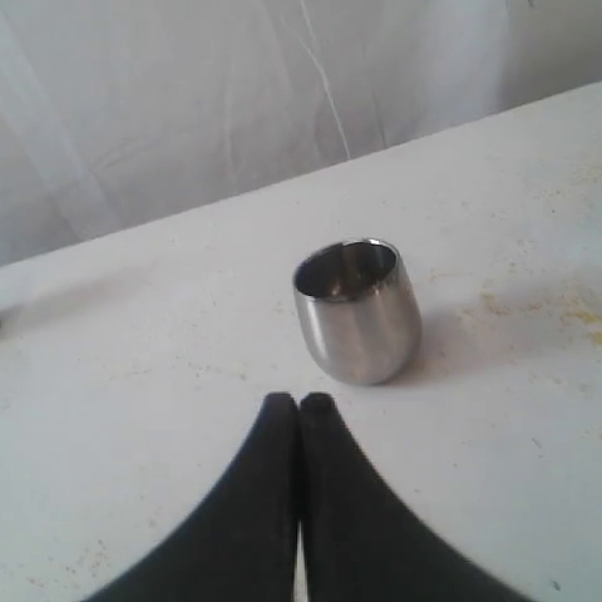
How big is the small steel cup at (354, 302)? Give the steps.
Real size ≈ 9.2 cm
Endpoints: (336, 243), (380, 382)
Size in pixels = √((380 - 336)² + (382 - 243)²) = 146 px
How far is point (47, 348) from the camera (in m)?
0.545
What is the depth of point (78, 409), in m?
0.452
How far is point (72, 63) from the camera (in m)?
0.724
